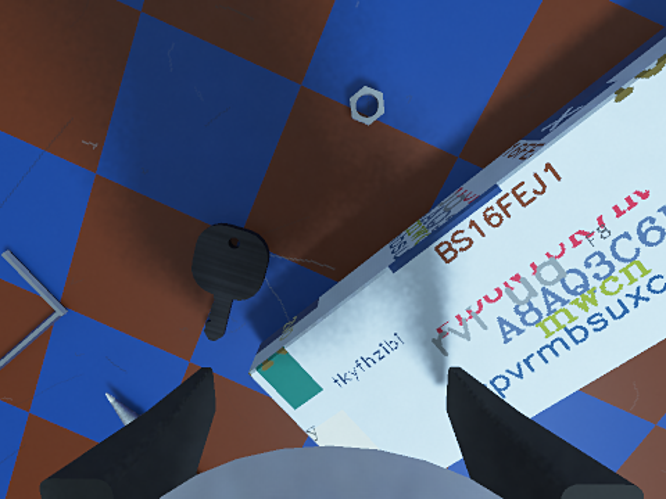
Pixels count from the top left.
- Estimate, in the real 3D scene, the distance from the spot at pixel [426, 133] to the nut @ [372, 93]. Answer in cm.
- Approx. 2.1 centimetres
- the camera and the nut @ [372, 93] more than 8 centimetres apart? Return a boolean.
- True
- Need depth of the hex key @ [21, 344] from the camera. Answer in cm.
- Approx. 15.2 centimetres
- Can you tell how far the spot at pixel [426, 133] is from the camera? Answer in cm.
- Approx. 13.0 centimetres
